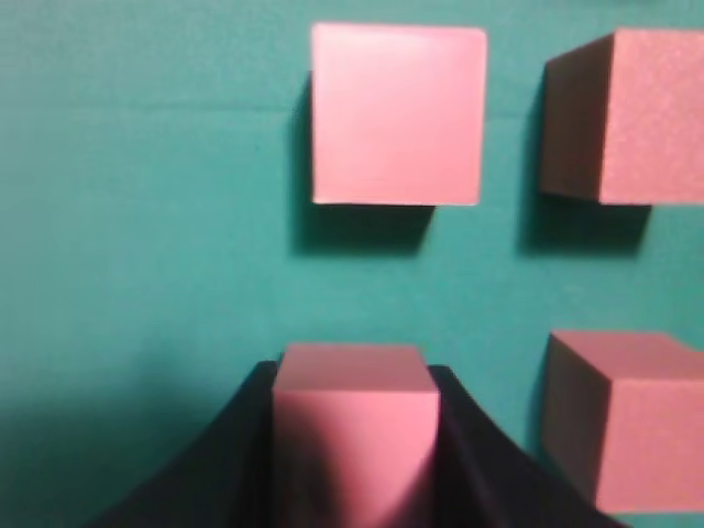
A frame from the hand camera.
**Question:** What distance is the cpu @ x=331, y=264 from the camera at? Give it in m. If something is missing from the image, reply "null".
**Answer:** null

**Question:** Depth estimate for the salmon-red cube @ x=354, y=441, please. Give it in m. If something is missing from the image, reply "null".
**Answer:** 0.096

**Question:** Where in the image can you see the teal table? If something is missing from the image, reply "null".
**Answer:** x=144, y=220

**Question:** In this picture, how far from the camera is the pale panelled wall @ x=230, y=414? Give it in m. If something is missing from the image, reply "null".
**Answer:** null

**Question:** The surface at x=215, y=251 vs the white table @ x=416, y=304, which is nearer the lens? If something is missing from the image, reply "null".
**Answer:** null

